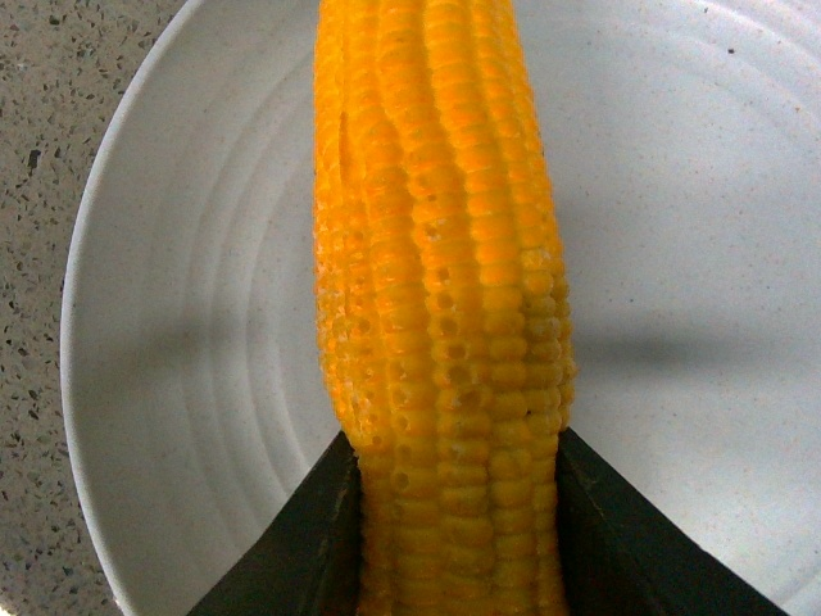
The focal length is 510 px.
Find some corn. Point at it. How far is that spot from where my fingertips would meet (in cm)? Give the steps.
Where the fingertips would meet: at (451, 428), depth ≈ 10.0 cm
Corn: at (443, 311), depth ≈ 7.6 cm
Ahead = object depth − fingertip depth = 7.6 − 10.0 = -2.4 cm
Right of the fingertips ≈ -0.3 cm
Down from the fingertips ≈ -2.3 cm
Total distance = √(ahead² + right² + down²) = √((-2.4)² + (-0.3)² + (-2.3)²) = 3.3 cm
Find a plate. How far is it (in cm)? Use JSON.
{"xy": [680, 108], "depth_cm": 12.3}
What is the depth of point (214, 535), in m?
0.115
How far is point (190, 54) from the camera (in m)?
0.106
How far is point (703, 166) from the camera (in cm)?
12.2
